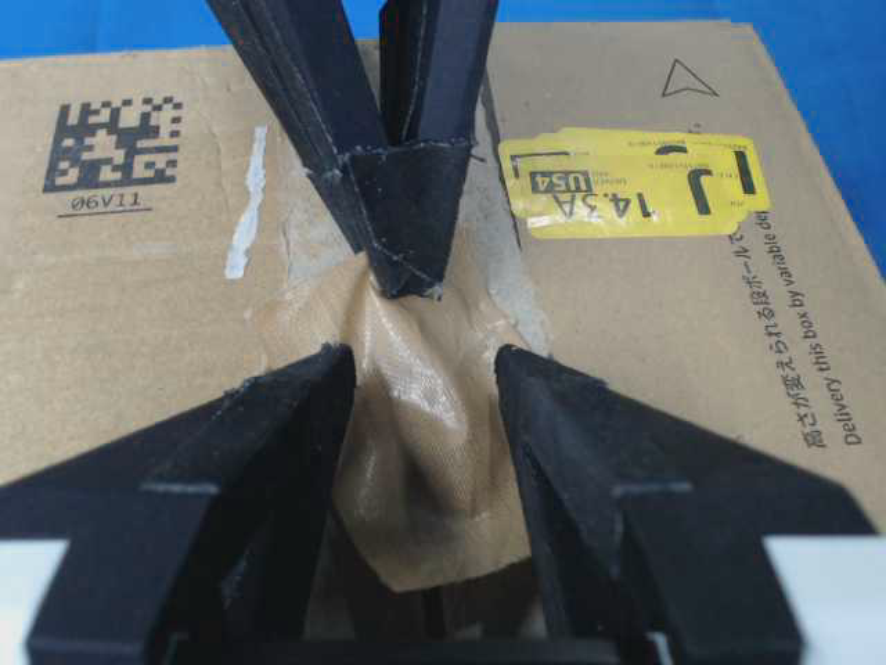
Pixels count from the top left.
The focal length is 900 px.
Question: So how far away from us is the yellow sticker @ (630, 182) in this picture?
Answer: approximately 20.4 centimetres

Question: Please estimate the real-world length of the yellow sticker @ (630, 182), taking its longest visible dimension.
Answer: approximately 6.3 centimetres

